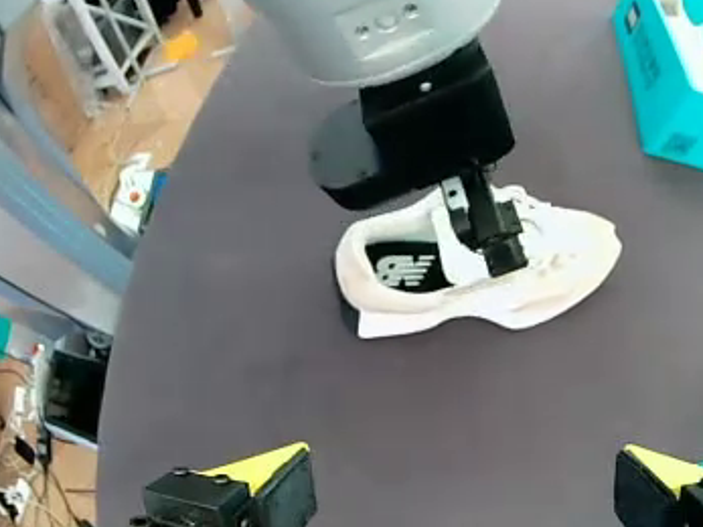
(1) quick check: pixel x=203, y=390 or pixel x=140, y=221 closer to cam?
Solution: pixel x=203, y=390
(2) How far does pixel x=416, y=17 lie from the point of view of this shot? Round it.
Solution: 13 centimetres
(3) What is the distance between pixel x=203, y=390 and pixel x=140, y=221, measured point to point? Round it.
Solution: 79 centimetres
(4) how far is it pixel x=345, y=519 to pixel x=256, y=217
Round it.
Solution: 34 centimetres
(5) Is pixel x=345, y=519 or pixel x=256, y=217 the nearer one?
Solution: pixel x=345, y=519
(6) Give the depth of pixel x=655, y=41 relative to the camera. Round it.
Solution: 43 centimetres
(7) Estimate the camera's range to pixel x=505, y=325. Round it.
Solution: 40 centimetres
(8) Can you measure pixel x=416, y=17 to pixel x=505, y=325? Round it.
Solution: 33 centimetres
